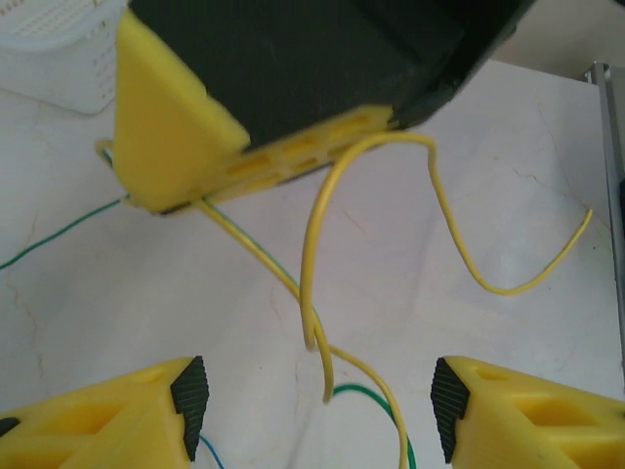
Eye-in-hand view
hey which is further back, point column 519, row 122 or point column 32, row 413 point column 519, row 122
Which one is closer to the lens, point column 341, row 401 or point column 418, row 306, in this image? point column 341, row 401
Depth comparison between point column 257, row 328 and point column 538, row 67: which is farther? point column 538, row 67
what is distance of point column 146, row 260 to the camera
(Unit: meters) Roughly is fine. 0.31 m
